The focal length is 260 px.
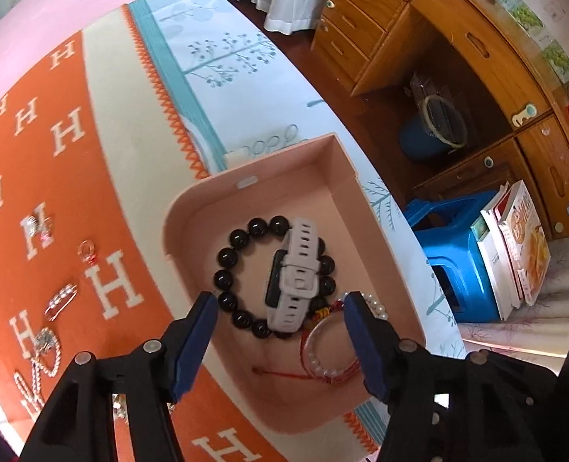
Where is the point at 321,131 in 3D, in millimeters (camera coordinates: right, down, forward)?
(34, -92, 222)

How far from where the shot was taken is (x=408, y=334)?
173 mm

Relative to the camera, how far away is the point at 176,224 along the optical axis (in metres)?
0.159

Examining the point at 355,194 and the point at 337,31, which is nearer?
the point at 355,194

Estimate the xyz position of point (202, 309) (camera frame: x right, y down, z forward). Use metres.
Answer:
(-0.034, 0.033, 0.100)

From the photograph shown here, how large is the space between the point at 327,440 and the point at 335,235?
194mm

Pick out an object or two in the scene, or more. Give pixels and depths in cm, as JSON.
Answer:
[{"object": "pink box", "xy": [342, 165], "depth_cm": 17.3}, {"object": "orange blanket", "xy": [80, 172], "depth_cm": 18.0}, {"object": "watch", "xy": [294, 280], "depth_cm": 15.3}]

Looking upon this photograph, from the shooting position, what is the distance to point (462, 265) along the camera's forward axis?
0.493 meters

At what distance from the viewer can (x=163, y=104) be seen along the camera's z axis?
0.202 metres

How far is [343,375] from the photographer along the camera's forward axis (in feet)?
0.588

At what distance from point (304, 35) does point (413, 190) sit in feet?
3.258

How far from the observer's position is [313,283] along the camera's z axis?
15.5 cm

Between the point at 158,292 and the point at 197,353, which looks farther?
the point at 158,292

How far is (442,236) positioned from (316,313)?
1.744 feet

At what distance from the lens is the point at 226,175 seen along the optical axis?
154 millimetres

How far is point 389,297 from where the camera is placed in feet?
0.603

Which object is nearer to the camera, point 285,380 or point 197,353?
point 197,353

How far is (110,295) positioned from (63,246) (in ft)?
0.231
